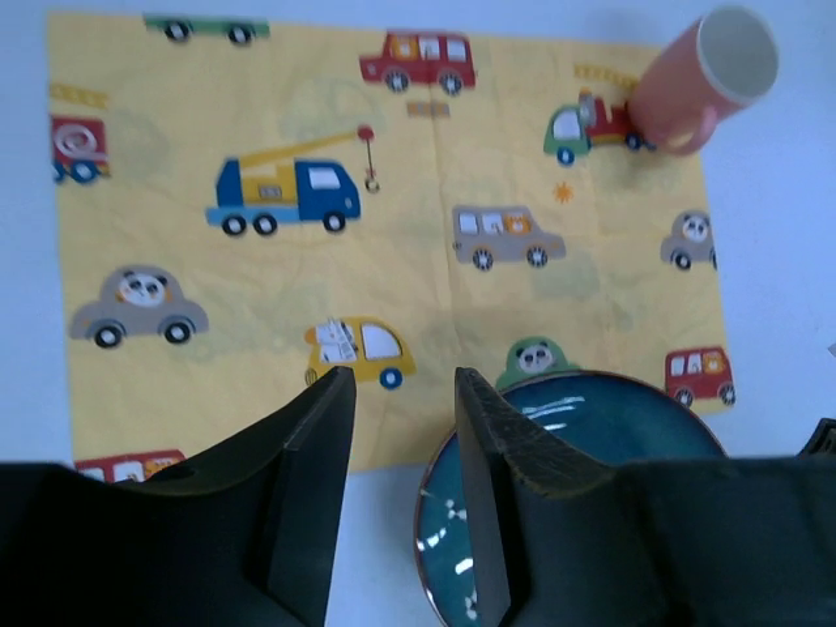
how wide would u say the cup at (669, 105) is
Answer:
approximately 76 mm
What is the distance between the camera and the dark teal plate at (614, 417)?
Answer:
approximately 329 mm
